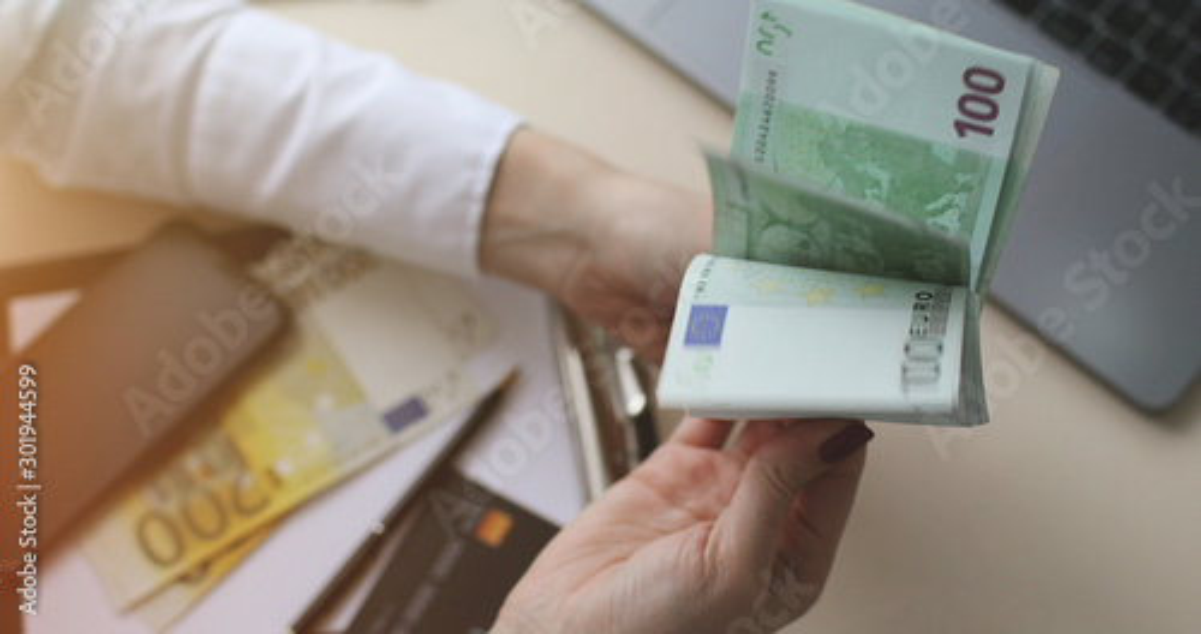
Point 1122,426 sits deeper in the scene than the green 100 euro note at 822,347, by eight centimetres.
Looking through the camera, point 102,527 is about forty-nine centimetres away.
The green 100 euro note at 822,347 and point 373,323 are twenty centimetres apart.
The distance from the camera to point 1149,169 comes out to forty-six centimetres.
The distance between the lens and point 373,323 is fifty-two centimetres.
The distance separating point 1149,169 and point 102,527 is roughly thirty-seven centimetres.
